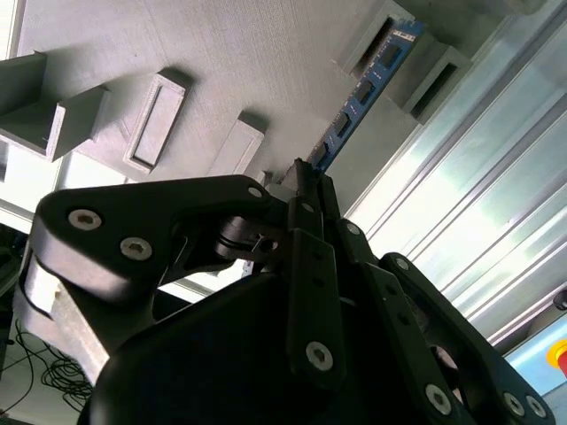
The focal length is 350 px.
How far away from the viewer does the blue board at (404, 33) sit? No need to be exact.
14 centimetres

Need the blue board at (404, 33)'s length. No need to be exact.
7 centimetres

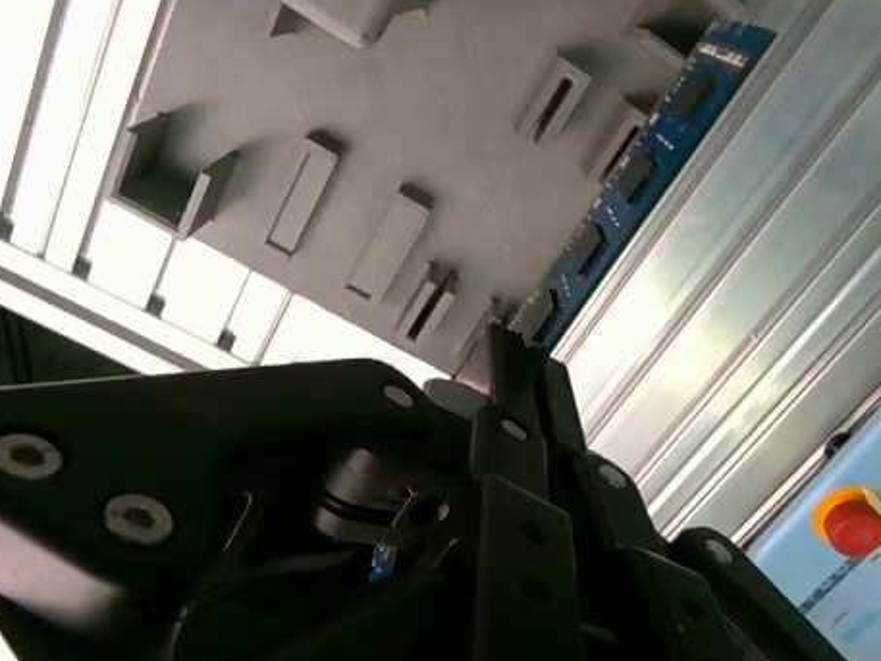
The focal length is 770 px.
How far away from the viewer does the red button at (856, 528) sit? No need to be exact.
39 centimetres

